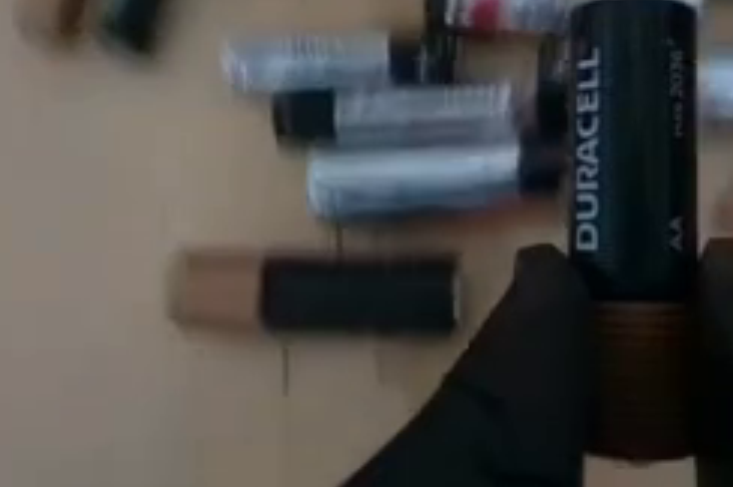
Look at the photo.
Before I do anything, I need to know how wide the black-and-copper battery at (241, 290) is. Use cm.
1.3 centimeters.
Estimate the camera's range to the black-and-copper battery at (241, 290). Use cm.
16.4 centimeters.
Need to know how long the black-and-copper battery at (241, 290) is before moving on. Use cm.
5.1 centimeters.
